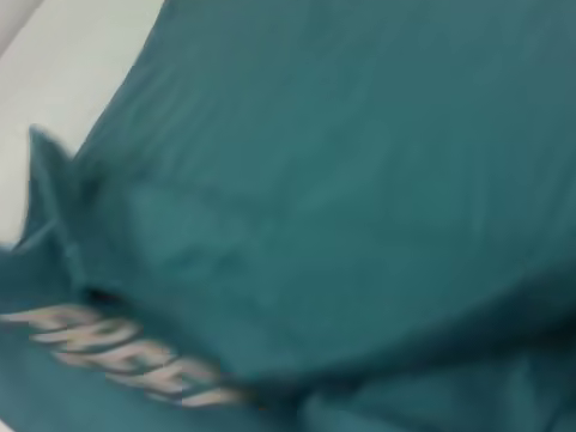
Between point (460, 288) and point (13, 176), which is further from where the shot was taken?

point (13, 176)

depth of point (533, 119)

338 millimeters

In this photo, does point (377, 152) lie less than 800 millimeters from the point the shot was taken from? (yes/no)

yes

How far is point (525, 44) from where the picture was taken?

366 millimeters

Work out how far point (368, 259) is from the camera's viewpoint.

356 millimeters

